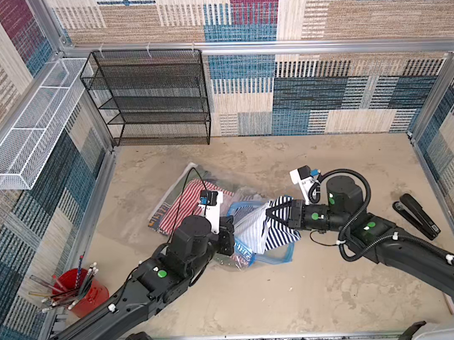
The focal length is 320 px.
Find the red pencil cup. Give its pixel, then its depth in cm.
(78, 289), 80.3 cm
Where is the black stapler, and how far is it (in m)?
(406, 206), 0.989 m
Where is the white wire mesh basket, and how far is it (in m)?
(18, 161), 0.717 m
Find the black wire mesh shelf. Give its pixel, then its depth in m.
(138, 93), 1.102 m
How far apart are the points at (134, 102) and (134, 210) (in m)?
0.38
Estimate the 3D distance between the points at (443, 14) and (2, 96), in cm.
116.7
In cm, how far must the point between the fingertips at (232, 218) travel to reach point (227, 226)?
9.9
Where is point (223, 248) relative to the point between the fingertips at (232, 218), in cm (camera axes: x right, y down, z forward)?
-1.5, 5.1, -8.9
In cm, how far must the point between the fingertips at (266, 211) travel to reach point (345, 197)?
21.6
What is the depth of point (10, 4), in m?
0.77
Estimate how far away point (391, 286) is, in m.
0.88
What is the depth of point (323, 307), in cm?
84.5
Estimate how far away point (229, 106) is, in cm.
116.1
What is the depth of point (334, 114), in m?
1.20
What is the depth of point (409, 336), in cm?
66.1
